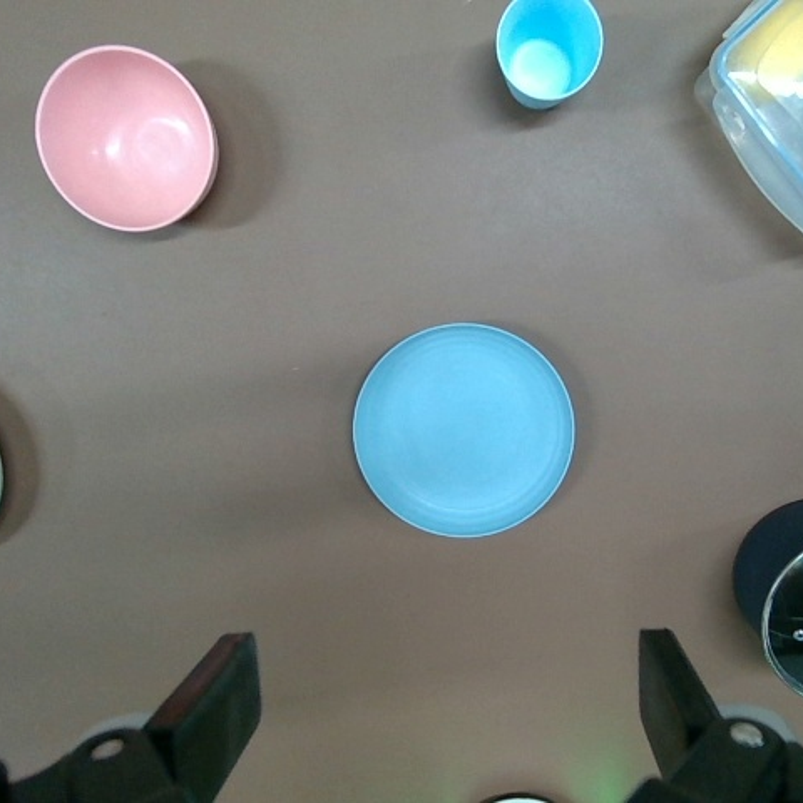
Question: In this image, how far are the gripper's fingertips from the blue plate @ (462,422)?
Answer: 45 cm

